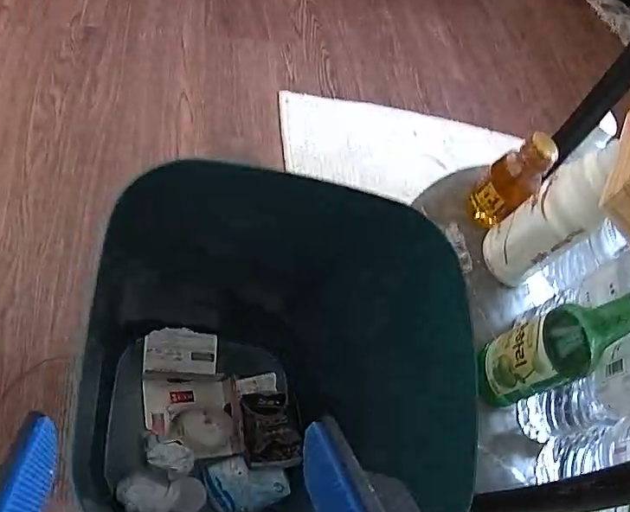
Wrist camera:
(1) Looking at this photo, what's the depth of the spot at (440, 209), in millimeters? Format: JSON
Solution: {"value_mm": 546}
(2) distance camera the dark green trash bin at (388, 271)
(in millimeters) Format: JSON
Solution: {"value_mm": 377}
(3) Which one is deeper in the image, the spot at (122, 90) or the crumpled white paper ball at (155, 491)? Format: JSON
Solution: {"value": "spot at (122, 90)"}
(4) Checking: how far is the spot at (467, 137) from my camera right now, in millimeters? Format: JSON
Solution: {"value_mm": 815}
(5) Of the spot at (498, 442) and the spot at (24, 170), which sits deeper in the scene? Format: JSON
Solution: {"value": "spot at (24, 170)"}
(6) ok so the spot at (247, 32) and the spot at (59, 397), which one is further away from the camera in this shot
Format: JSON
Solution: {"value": "spot at (247, 32)"}
